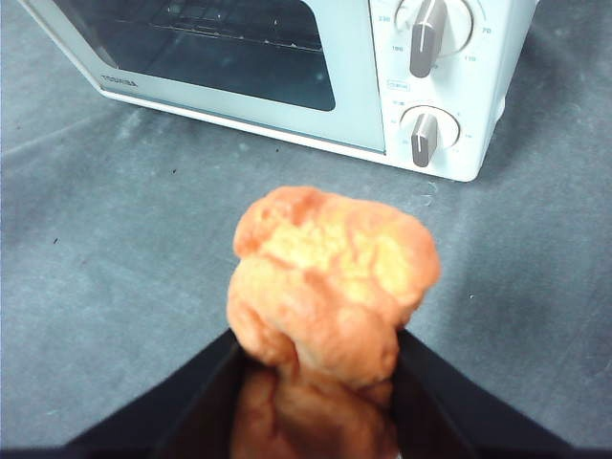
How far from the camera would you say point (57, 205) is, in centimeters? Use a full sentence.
The depth at point (57, 205) is 41.4 cm.
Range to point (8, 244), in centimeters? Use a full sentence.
In this image, the depth of point (8, 244) is roughly 40.4 cm.
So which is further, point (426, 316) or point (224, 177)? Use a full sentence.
Seen from the camera, of point (426, 316) and point (224, 177) the further one is point (224, 177).
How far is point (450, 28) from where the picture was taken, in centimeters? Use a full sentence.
The depth at point (450, 28) is 20.4 cm.
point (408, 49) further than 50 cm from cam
No.
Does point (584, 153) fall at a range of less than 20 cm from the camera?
No.
